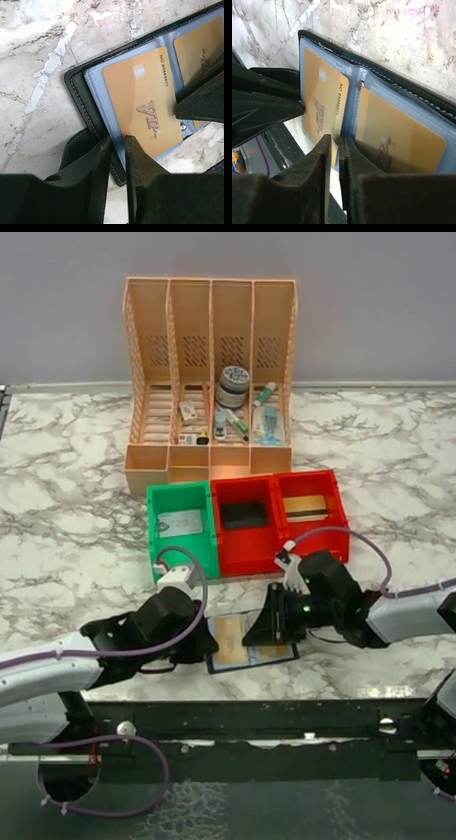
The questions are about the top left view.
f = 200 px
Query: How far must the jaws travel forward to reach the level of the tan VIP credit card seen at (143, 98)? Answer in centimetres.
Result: 2.4 cm.
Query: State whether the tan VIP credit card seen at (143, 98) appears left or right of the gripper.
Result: Right.
